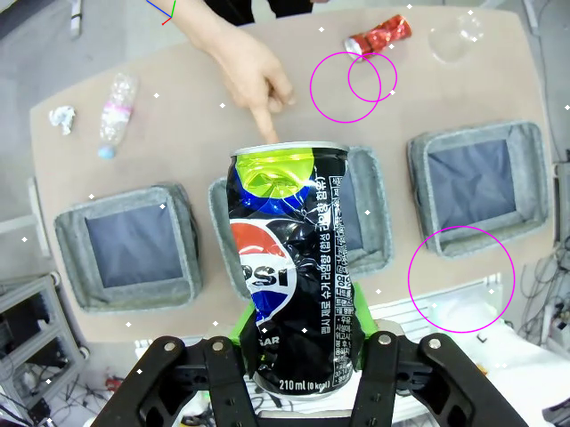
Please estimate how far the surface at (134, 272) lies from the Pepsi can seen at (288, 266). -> 0.610 m
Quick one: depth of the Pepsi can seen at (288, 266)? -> 0.119 m
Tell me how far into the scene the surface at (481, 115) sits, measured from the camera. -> 0.560 m
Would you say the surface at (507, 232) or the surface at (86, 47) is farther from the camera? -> The surface at (86, 47)
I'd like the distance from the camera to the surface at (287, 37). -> 0.547 m
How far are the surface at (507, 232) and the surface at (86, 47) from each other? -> 2.029 m
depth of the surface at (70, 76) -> 1.394 m
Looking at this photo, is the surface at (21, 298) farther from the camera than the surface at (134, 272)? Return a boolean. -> True
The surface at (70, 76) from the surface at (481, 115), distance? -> 1.913 m
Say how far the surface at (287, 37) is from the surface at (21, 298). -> 1.758 m
